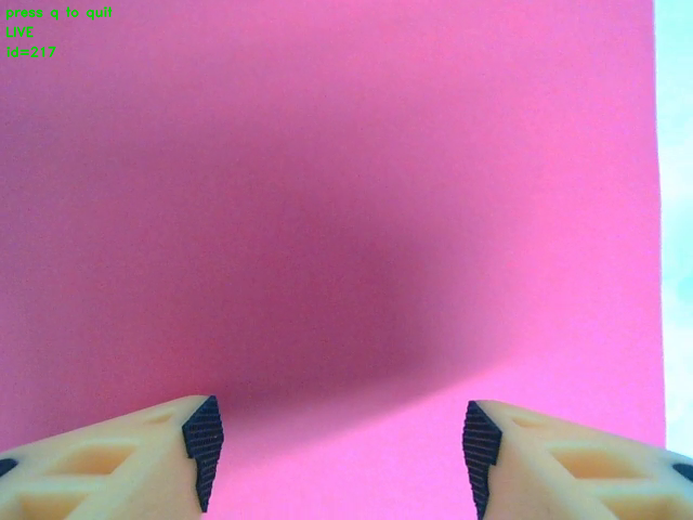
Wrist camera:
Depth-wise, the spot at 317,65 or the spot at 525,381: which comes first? Looks like the spot at 317,65.
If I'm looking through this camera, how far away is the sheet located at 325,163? It's 0.094 m away.
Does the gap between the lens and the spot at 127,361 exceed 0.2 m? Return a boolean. False
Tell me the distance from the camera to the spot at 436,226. I'd say 0.101 m.
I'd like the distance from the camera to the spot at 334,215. Its depth is about 0.097 m.
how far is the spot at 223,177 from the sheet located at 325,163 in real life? Looks like 0.022 m.
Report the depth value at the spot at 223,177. Its depth is about 0.091 m.
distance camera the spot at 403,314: Approximately 0.104 m.
